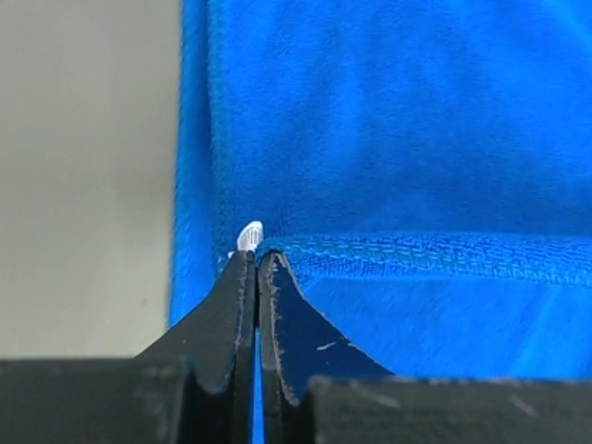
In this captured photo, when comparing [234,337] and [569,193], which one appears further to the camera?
[569,193]

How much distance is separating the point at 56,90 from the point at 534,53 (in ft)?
0.583

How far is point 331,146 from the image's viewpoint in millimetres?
196

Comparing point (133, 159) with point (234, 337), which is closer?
point (234, 337)

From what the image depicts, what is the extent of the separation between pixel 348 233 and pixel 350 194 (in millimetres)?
15

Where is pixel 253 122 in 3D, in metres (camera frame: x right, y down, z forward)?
(-0.015, -0.034, 0.190)

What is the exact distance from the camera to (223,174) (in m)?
0.191

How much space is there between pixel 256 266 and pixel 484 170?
0.122 meters

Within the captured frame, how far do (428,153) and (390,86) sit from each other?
0.029m

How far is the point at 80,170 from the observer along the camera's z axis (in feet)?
0.598

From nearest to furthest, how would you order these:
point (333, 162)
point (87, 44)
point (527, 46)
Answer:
point (87, 44) < point (333, 162) < point (527, 46)

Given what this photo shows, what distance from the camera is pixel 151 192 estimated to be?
193 mm

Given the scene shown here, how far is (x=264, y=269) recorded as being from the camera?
0.129 metres

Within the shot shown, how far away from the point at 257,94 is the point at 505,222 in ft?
0.355

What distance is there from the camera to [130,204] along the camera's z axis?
0.191m

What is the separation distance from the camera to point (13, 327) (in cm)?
18.4

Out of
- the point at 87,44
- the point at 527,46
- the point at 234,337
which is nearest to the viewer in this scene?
the point at 234,337

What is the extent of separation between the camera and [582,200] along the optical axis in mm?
235

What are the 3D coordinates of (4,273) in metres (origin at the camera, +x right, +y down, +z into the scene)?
(-0.097, 0.017, 0.179)

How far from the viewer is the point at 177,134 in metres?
0.192

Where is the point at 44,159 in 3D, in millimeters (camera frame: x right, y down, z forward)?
(-83, -21, 177)

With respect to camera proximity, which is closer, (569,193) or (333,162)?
(333,162)

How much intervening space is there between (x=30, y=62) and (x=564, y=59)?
199mm
